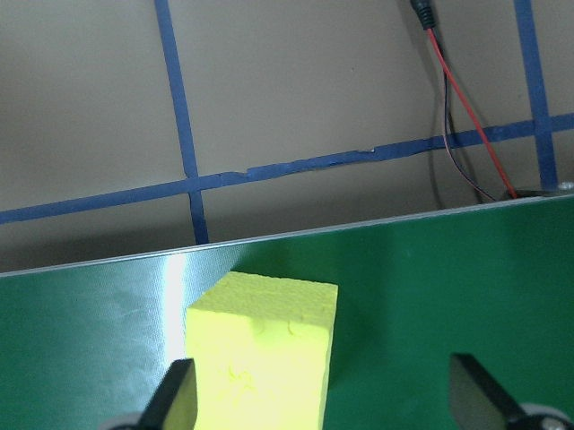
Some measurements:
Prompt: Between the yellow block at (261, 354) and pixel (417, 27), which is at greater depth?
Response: Pixel (417, 27), by depth.

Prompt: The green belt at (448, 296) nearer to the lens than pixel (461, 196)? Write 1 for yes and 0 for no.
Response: 1

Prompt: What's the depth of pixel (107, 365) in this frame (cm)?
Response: The depth is 24.5 centimeters.

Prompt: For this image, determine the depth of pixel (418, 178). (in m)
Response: Its depth is about 0.277 meters.

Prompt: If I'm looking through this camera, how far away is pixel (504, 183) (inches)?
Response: It's about 10.5 inches away.

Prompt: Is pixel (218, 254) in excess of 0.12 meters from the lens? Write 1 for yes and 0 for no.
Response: 1

